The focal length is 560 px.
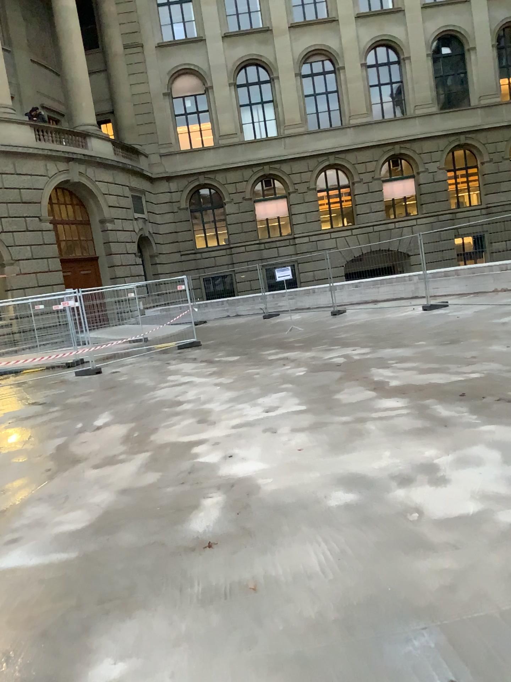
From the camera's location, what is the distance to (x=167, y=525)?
359 cm

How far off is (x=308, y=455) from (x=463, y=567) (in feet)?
6.70

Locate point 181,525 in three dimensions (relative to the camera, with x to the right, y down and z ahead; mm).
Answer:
(-462, 1205, 3561)

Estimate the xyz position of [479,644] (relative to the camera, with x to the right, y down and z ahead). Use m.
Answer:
(0.82, 1.14, 2.07)

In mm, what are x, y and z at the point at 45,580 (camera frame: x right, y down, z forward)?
(-1138, 1344, 3074)

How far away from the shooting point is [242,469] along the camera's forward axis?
447 centimetres

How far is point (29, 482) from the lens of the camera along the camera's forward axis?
4.89m

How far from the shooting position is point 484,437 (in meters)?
4.25

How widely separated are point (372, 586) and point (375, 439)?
2.18 m

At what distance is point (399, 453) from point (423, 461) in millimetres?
275

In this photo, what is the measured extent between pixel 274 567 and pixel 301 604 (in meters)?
0.37

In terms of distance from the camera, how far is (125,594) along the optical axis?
2809mm

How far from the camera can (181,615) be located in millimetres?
2551

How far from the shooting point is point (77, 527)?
3.75 m

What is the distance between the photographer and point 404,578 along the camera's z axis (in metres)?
2.56

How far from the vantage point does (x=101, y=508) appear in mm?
4031
